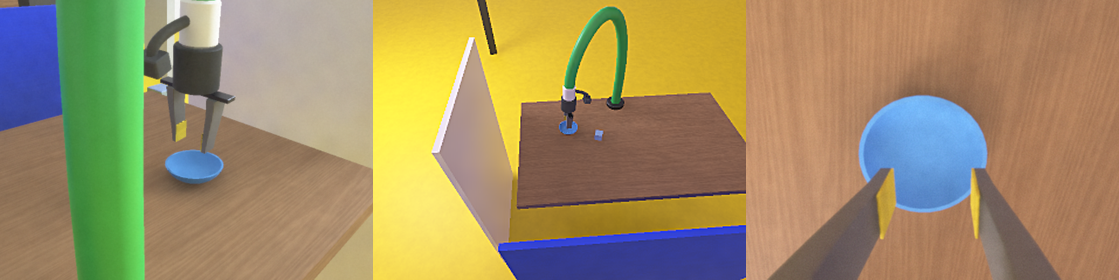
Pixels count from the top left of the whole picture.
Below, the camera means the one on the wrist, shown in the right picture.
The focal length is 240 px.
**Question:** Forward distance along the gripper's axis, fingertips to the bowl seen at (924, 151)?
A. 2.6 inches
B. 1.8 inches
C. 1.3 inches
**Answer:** B

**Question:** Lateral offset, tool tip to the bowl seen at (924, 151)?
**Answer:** 0.4 inches to the left

